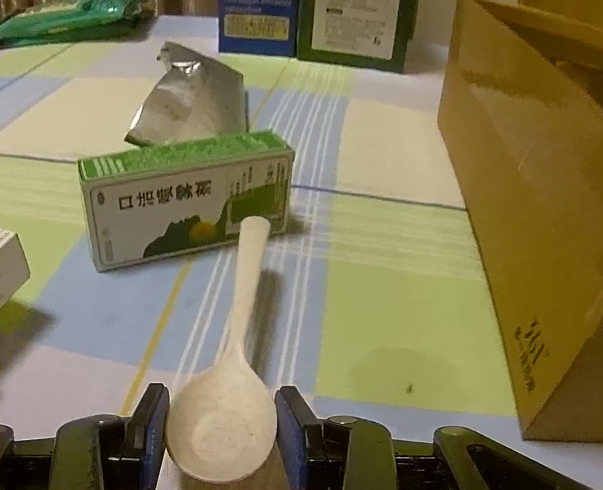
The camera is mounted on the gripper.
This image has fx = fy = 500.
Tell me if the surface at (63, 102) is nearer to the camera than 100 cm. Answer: Yes.
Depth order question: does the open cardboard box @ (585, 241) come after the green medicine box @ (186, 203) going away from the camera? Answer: No.
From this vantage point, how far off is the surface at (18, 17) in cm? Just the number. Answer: 55.9
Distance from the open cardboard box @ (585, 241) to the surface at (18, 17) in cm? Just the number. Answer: 68.4
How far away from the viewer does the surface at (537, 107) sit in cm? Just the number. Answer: 22.3
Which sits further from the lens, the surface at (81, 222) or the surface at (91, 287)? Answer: surface at (81, 222)
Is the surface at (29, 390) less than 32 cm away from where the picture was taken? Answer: Yes.
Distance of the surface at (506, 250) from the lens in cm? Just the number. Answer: 25.8
